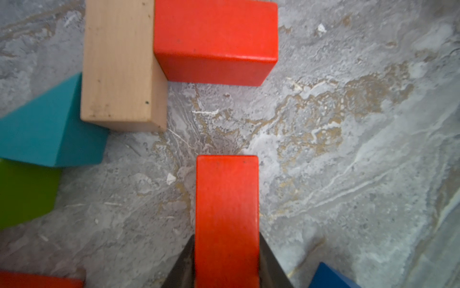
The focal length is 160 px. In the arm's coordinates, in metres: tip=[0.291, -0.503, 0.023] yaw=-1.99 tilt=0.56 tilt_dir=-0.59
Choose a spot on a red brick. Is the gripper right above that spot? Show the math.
Red brick: at (227, 196)
Where the gripper would land: (225, 238)
Offset right in the picture ≈ -0.002 m
Offset up in the picture ≈ 0.026 m
Picture right, in the arm's axes = (cos(yaw), sin(yaw)) = (cos(-1.99), sin(-1.99)) = (-0.407, -0.913)
Picture up, in the arm's axes = (-sin(yaw), cos(yaw)) = (0.913, -0.407)
Move = offset right · picture right + offset up · picture up = -0.002 · (-0.407, -0.913) + 0.026 · (0.913, -0.407) = (0.025, -0.009) m
Goal = tip + move = (0.291, -0.503) + (0.025, -0.009) = (0.316, -0.512) m
Distance to move = √(0.025² + (-0.009)²) = 0.027 m
Lined up (within 0.02 m)? 0.027 ≥ 0.02, so no
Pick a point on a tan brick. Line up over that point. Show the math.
Tan brick: at (119, 65)
Where the gripper would land: (225, 238)
Offset right in the picture ≈ -0.050 m
Offset up in the picture ≈ 0.083 m
Picture right, in the arm's axes = (cos(yaw), sin(yaw)) = (cos(-1.99), sin(-1.99)) = (-0.407, -0.913)
Picture up, in the arm's axes = (-sin(yaw), cos(yaw)) = (0.913, -0.407)
Move = offset right · picture right + offset up · picture up = -0.050 · (-0.407, -0.913) + 0.083 · (0.913, -0.407) = (0.096, 0.012) m
Goal = tip + move = (0.291, -0.503) + (0.096, 0.012) = (0.387, -0.491) m
Distance to move = √(0.096² + 0.012²) = 0.097 m
Lined up already (within 0.02 m)? 0.097 ≥ 0.02, so no
